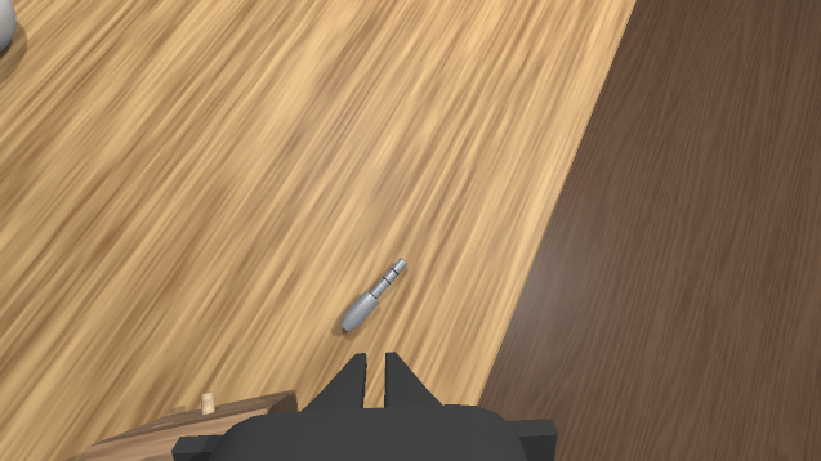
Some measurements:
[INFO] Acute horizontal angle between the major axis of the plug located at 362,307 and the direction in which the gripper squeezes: 47°
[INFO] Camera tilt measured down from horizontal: 75°
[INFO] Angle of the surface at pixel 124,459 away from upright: 90°
